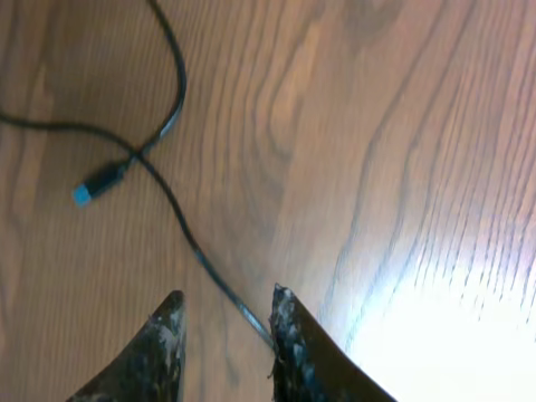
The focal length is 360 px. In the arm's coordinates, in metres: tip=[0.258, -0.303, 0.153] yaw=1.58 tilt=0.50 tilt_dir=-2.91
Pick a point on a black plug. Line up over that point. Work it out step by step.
Black plug: at (107, 176)
Spot straight below the gripper: (250, 263)
Gap right in the picture ~ -0.104 m
Gap up in the picture ~ 0.062 m
Picture right, in the arm's axes = (cos(yaw), sin(yaw)) = (cos(1.58), sin(1.58)) = (-0.009, 1.000)
Picture up, in the arm's axes = (-sin(yaw), cos(yaw)) = (-1.000, -0.009)
Move = gap right * picture right + gap up * picture up = -0.104 * (-0.009, 1.000) + 0.062 * (-1.000, -0.009) = (-0.061, -0.105) m
New position = tip + move = (0.258, -0.303) + (-0.061, -0.105) = (0.197, -0.408) m
Length of the move = sqrt((-0.061)**2 + (-0.105)**2) = 0.121 m
Already lined up (within 0.02 m)? 0.121 >= 0.02, so no
